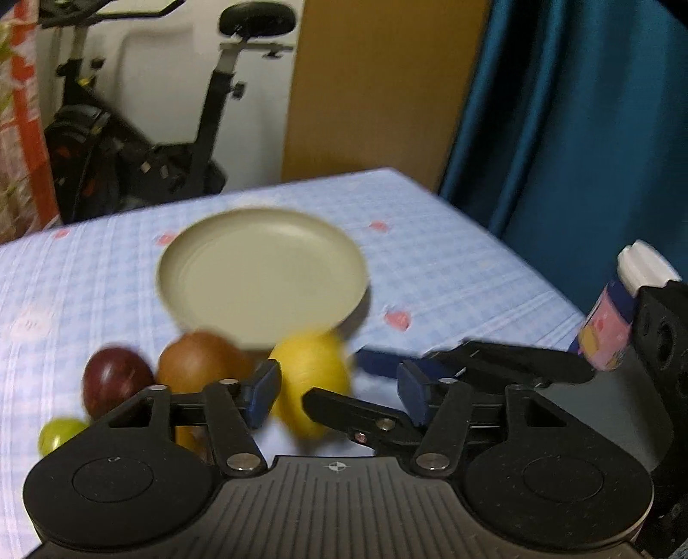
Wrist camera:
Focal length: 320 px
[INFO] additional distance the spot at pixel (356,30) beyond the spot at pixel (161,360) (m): 0.230
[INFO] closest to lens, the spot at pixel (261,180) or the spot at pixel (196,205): spot at pixel (196,205)
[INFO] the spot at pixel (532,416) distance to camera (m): 0.079
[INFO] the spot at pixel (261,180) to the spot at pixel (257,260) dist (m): 0.989
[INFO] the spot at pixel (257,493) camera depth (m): 0.050
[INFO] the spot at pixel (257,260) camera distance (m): 0.306
